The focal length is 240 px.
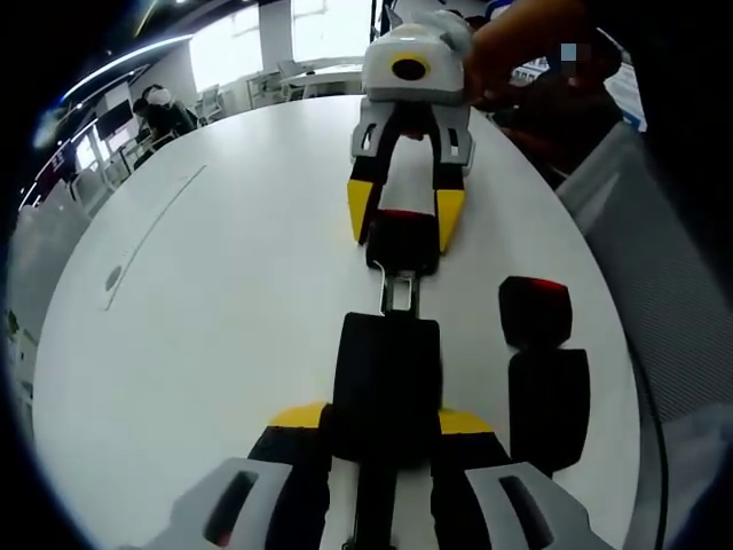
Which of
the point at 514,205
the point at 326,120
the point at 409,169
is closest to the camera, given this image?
the point at 514,205

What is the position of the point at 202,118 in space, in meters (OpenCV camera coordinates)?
(-2.690, -2.672, 2.283)

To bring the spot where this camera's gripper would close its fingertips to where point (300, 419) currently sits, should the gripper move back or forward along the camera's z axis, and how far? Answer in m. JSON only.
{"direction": "back", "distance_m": 0.029}

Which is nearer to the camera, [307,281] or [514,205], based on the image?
[307,281]

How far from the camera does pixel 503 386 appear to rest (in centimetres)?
12.8

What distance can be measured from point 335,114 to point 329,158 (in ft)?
0.80

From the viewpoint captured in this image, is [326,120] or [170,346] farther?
[326,120]

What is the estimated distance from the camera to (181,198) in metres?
0.25

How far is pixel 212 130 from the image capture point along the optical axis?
0.47 m

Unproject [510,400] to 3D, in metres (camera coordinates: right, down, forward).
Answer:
(0.080, 0.065, 0.119)

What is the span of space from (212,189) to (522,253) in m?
0.37

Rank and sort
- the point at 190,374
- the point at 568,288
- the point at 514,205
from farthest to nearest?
the point at 514,205, the point at 568,288, the point at 190,374

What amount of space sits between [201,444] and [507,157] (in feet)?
1.62

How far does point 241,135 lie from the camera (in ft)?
1.23

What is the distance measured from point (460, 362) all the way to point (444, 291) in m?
0.05

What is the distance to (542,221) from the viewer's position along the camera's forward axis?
0.22 meters

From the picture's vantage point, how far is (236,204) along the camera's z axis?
0.23 meters

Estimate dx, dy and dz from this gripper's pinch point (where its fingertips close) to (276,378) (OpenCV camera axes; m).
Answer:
(-0.063, -0.006, 0.015)

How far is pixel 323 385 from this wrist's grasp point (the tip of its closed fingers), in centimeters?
3.7

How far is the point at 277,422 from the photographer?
0.08 meters

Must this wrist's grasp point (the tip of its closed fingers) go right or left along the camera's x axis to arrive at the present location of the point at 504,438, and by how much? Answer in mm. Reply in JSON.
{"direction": "right", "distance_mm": 72}

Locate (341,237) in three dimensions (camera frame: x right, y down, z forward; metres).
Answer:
(-0.028, -0.044, 0.193)

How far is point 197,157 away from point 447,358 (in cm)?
55.3

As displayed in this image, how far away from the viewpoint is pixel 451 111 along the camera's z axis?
15.3cm

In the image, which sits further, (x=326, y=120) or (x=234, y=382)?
(x=326, y=120)

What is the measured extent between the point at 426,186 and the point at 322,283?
156 millimetres

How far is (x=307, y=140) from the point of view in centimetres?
31.6
